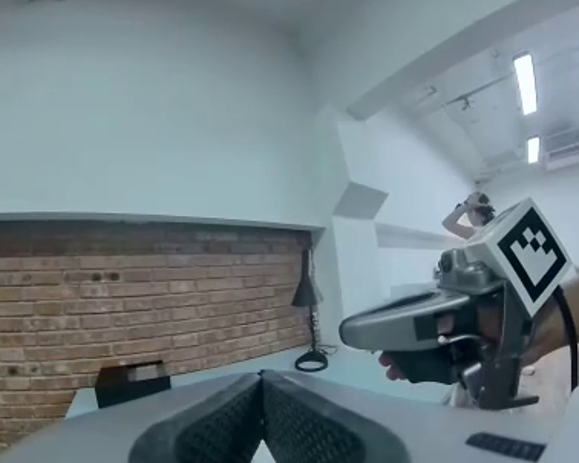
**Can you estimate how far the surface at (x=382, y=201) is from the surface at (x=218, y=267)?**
About 1.08 m

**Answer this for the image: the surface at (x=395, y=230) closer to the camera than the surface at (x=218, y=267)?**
No

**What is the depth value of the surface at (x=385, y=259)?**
About 1.87 m

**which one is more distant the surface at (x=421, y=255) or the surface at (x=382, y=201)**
The surface at (x=421, y=255)

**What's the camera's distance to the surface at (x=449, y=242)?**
About 2.89 m

